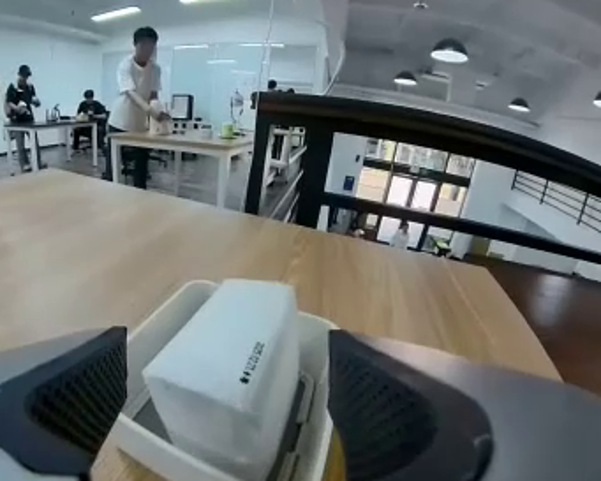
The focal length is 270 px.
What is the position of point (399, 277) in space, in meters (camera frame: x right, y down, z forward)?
(0.152, 0.057, 0.421)

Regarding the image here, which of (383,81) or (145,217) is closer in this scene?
(145,217)

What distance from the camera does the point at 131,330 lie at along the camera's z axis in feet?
0.692

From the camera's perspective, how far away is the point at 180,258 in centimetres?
33.8

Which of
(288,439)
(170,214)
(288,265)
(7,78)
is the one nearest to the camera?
(288,439)

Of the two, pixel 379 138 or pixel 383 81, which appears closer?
pixel 379 138

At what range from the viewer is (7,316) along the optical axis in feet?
0.519

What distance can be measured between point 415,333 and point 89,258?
0.414 meters

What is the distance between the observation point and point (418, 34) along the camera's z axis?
4295 mm

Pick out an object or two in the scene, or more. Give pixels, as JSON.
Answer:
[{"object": "holder", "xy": [185, 469]}]

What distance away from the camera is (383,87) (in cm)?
531.8

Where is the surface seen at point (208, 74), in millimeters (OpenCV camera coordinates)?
(-1619, -3191, 4301)

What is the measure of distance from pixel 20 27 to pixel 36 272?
6.329 metres

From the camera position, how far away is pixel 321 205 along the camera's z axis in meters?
0.663

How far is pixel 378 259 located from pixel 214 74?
17.283 feet

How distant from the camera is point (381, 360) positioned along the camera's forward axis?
7.5 centimetres

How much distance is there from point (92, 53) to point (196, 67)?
2.528m

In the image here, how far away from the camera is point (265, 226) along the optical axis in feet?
1.611
